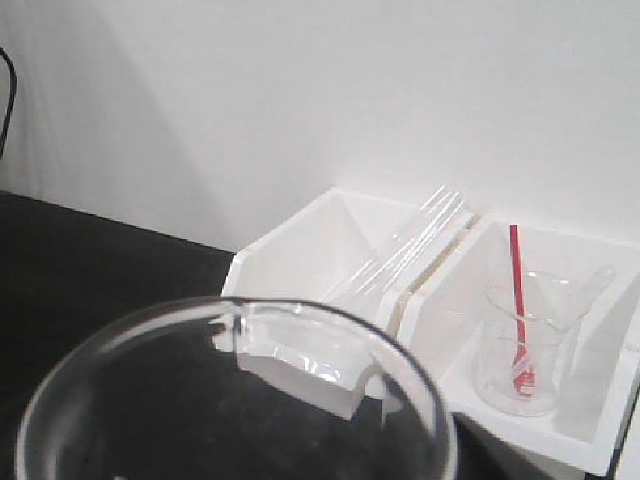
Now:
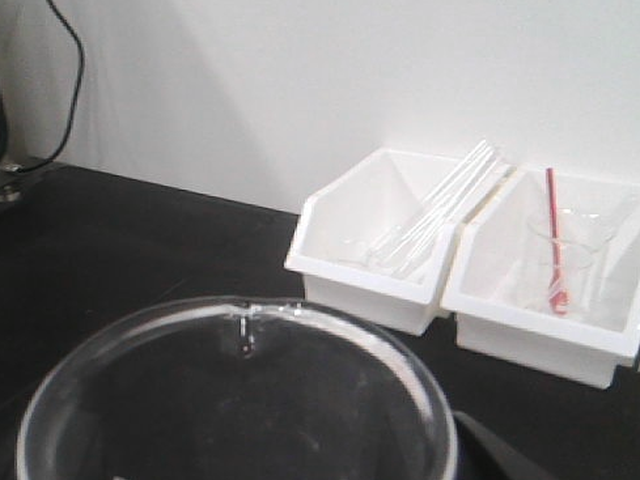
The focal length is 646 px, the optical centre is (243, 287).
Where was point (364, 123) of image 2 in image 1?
[313, 161]
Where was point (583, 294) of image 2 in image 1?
[552, 374]
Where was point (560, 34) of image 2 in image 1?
[528, 69]
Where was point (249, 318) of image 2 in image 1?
moved
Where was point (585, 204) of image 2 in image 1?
[558, 263]
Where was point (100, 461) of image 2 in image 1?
on the gripper
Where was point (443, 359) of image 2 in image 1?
hidden
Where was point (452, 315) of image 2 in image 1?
hidden
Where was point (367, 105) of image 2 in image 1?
[315, 141]
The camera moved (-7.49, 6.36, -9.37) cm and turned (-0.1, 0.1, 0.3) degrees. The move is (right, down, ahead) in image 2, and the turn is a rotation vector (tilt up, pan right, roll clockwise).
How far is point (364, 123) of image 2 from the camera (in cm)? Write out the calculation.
In image 1: (313, 161)
Lens distortion: small
Corrected for the turn = (313, 161) rotated by (0.1, -0.1, -0.3) degrees = (311, 159)
Disparity in x = 311 - 364 = -53 px
Pixels from centre = 311 - 243 = 68 px
Depth = (focal length * move right - pixels from centre * move ahead) / disparity = (646 * (-7.49) - 68 * (-9.37)) / (-53) = (-4838.54 - (-637.16)) / (-53) = -4201.38 / (-53) = 79.3 cm
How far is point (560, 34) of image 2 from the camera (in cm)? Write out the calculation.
In image 1: (528, 69)
Lens distortion: small
Corrected for the turn = (528, 69) rotated by (0.1, -0.1, -0.3) degrees = (526, 66)
Disparity in x = 526 - 560 = -34 px
Pixels from centre = 526 - 243 = 283 px
Depth = (focal length * move right - pixels from centre * move ahead) / disparity = (646 * (-7.49) - 283 * (-9.37)) / (-34) = (-4838.54 - (-2651.71)) / (-34) = -2186.83 / (-34) = 64.3 cm
